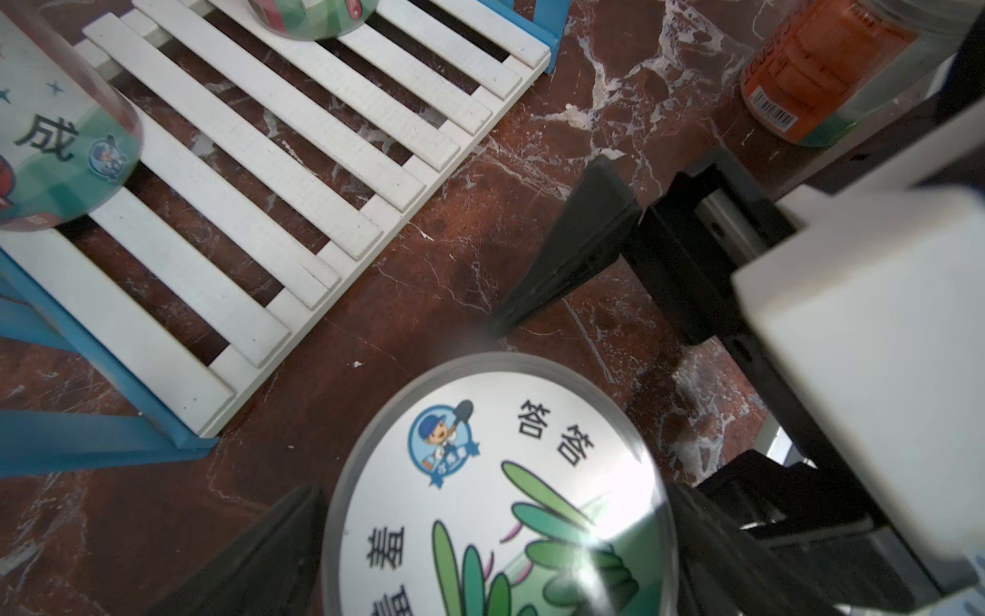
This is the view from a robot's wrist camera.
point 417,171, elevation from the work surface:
0.6 inches
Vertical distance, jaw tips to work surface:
2.8 inches
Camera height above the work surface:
7.0 inches
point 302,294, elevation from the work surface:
0.7 inches
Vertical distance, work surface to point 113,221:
0.8 inches
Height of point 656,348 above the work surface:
0.0 inches
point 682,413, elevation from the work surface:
0.0 inches
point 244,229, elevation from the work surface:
0.7 inches
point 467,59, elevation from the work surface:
0.7 inches
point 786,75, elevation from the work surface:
1.1 inches
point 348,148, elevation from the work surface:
0.8 inches
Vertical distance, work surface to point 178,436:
0.8 inches
